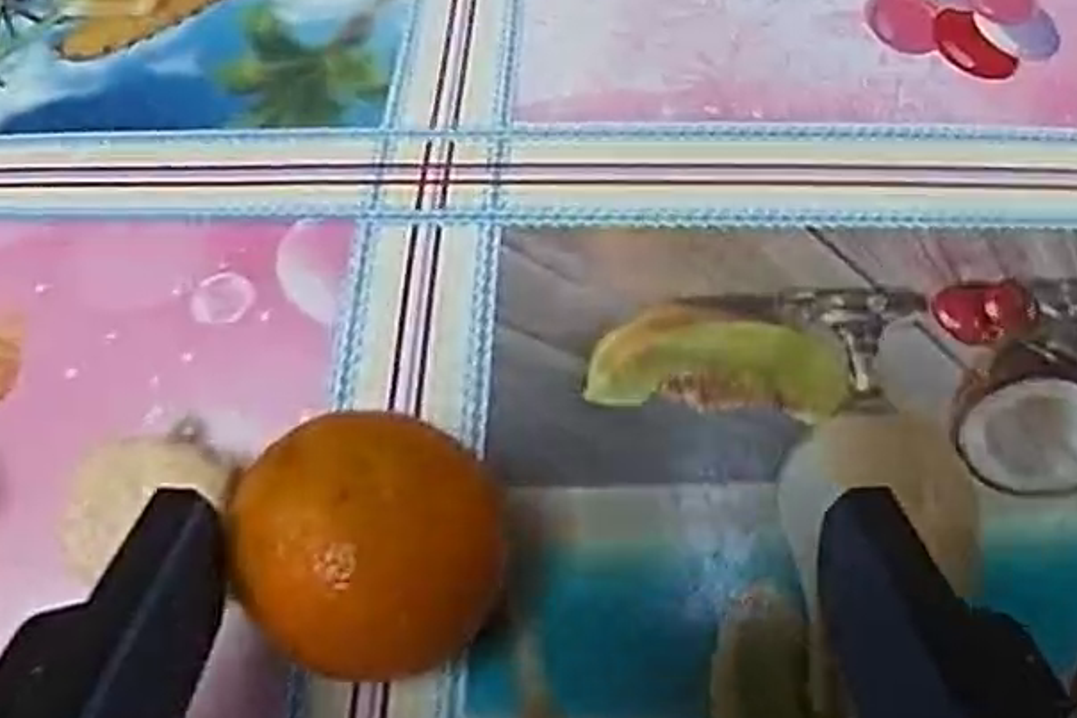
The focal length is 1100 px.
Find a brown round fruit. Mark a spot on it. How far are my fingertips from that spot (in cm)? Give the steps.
Where the fingertips would meet: at (524, 534), depth ≈ 12.9 cm
Brown round fruit: at (364, 524), depth ≈ 11.1 cm
Forward = object depth - fingertip depth = 11.1 - 12.9 = -1.8 cm
Right of the fingertips ≈ -1.7 cm
Down from the fingertips ≈ -0.6 cm
Distance = √(forward² + right² + down²) = √((-1.8)² + (-1.7)² + (-0.6)²) = 2.5 cm
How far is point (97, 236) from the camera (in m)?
0.17
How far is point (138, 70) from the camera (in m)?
0.20
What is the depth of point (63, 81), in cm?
20.3
